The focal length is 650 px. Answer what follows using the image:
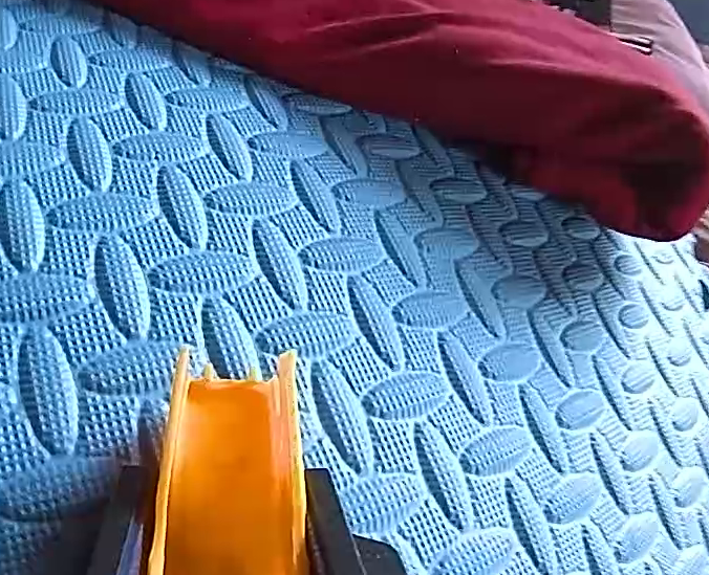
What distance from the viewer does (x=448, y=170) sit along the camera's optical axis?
0.840 feet

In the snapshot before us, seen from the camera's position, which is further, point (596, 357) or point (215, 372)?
point (596, 357)

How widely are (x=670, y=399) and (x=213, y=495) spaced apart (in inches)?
8.16

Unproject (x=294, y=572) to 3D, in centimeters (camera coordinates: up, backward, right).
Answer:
(-4.5, -9.6, -0.8)

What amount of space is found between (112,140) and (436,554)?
14.8 centimetres

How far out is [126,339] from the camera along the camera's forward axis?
0.472 ft

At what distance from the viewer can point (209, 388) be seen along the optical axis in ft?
0.402

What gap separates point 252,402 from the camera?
120 millimetres

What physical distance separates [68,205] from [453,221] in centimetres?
13.5

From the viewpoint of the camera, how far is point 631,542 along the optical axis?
18.3cm

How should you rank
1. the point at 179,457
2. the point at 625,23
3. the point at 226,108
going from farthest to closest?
the point at 625,23 > the point at 226,108 > the point at 179,457

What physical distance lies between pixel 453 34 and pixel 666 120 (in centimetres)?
9.1

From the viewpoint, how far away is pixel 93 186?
0.544 feet

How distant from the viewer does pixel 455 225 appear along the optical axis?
0.766 feet

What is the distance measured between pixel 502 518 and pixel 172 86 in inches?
6.85

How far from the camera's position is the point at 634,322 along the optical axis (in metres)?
0.258

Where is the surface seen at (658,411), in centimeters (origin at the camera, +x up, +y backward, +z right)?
(-4.6, -23.1, 12.2)

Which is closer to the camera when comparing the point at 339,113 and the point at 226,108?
the point at 226,108

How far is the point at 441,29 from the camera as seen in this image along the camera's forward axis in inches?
9.47

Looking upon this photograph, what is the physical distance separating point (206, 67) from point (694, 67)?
0.479m

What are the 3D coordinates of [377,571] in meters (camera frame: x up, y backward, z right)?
(-0.043, -0.091, 0.005)

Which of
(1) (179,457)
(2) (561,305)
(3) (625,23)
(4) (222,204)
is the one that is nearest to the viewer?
(1) (179,457)

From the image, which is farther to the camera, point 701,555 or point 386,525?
point 701,555
